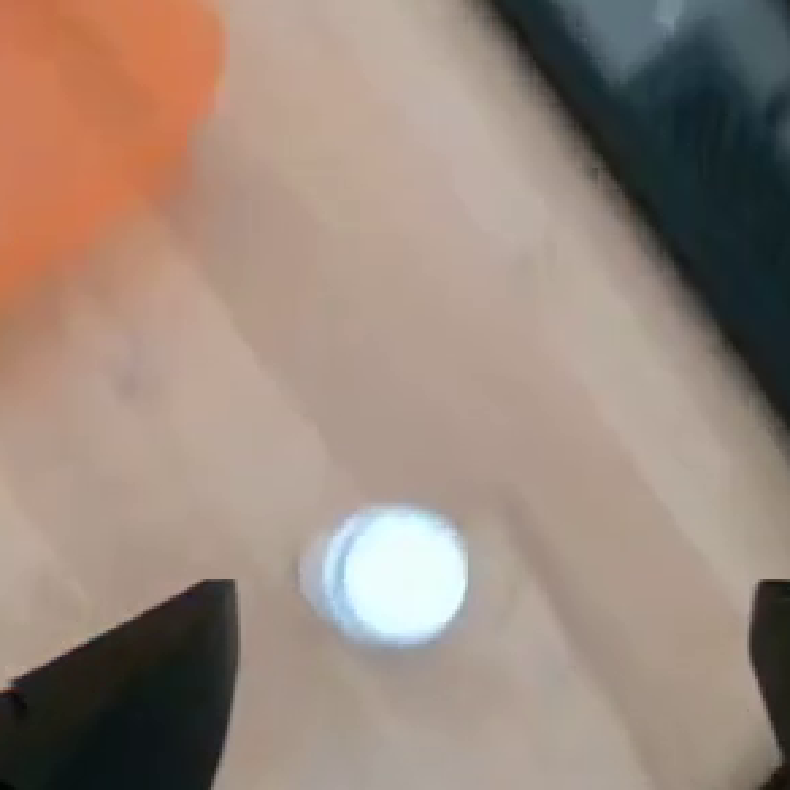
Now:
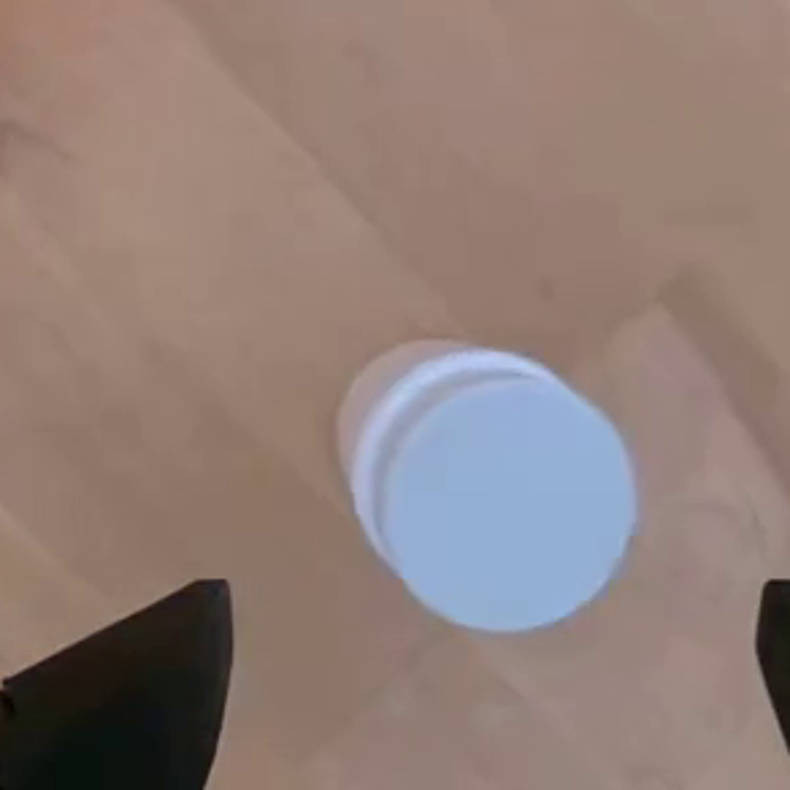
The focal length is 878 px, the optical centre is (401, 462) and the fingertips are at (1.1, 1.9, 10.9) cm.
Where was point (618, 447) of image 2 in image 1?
[464, 584]
